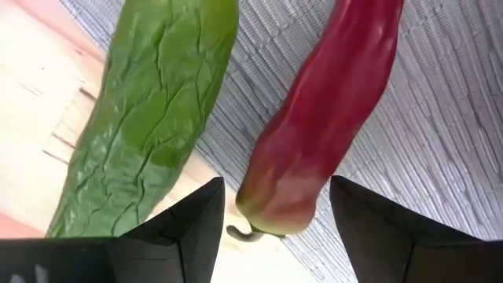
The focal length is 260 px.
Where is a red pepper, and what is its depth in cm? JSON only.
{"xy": [322, 118], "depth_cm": 9.5}
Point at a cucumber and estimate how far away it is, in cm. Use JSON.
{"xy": [149, 118], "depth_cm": 8.7}
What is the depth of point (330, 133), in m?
0.098
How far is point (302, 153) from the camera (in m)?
0.099
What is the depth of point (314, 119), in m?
0.095
